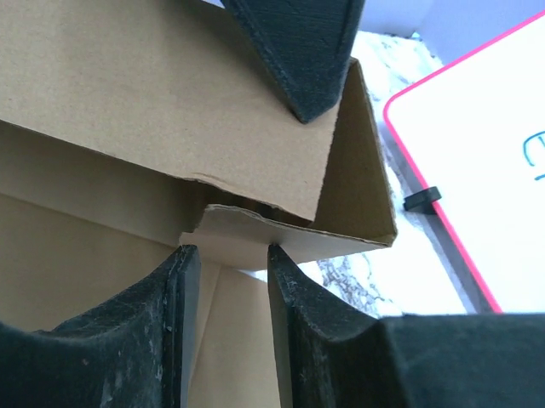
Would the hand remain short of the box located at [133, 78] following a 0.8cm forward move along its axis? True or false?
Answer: True.
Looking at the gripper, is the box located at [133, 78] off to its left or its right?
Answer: Left.
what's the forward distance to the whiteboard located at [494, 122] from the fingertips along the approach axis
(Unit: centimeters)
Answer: Approx. 20.0cm.
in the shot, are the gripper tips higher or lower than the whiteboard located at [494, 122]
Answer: Lower.
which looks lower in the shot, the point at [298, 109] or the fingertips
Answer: The fingertips.
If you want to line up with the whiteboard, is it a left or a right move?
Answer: Right.
